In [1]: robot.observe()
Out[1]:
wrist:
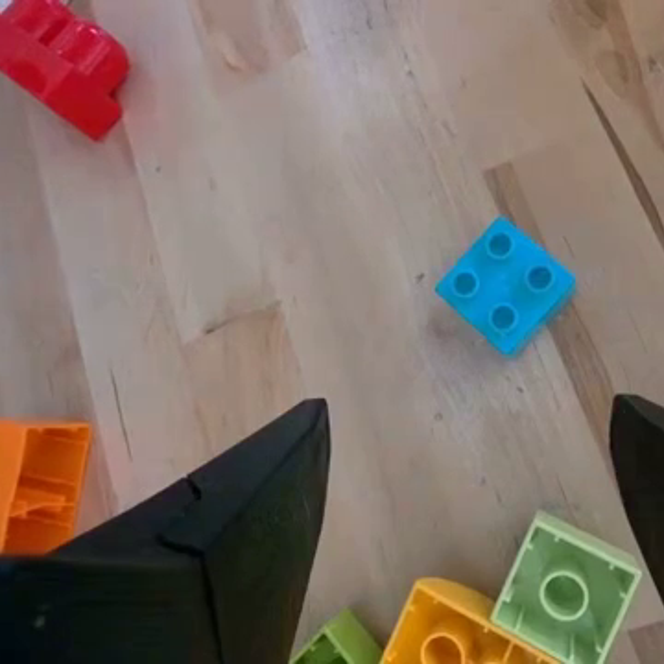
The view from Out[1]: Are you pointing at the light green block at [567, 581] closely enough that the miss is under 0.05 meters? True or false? False
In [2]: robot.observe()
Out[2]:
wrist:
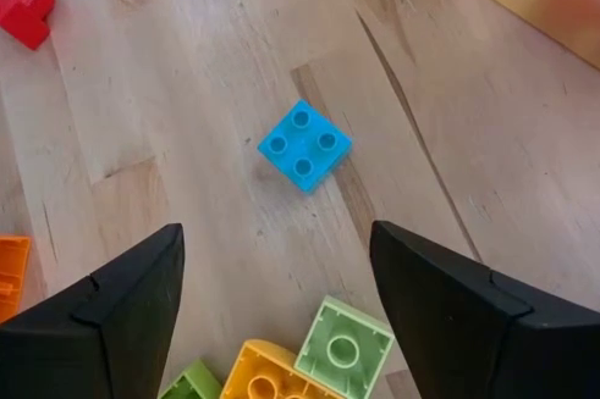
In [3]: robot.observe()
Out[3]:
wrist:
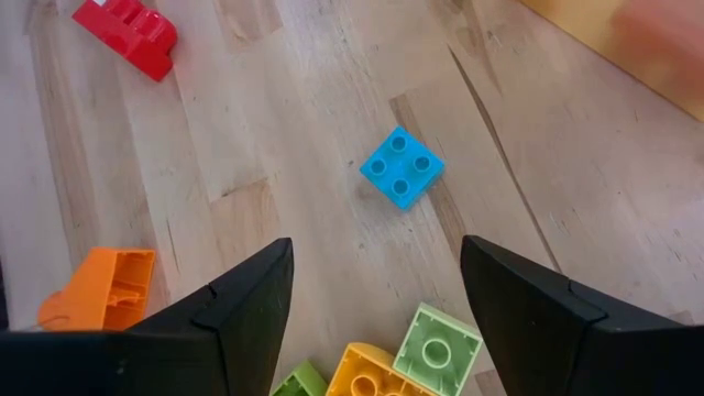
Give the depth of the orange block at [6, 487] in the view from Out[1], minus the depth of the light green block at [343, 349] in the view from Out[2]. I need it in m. 0.040 meters
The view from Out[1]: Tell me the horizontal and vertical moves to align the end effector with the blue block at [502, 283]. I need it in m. 0.013 meters to the right, 0.004 meters up
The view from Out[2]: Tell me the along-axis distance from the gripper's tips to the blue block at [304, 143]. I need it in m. About 0.083 meters
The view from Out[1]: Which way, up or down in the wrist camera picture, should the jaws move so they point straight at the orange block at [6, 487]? Down
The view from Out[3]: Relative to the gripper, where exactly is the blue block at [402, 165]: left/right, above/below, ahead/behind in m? 0.016 meters to the right, 0.006 meters up, 0.083 meters forward
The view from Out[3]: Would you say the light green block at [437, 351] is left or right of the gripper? Right
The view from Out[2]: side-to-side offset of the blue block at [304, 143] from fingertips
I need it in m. 0.016 meters to the right
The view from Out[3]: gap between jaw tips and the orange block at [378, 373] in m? About 0.094 meters
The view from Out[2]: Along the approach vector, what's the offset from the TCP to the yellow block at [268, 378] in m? About 0.035 meters
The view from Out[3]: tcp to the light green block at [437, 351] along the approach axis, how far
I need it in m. About 0.036 meters
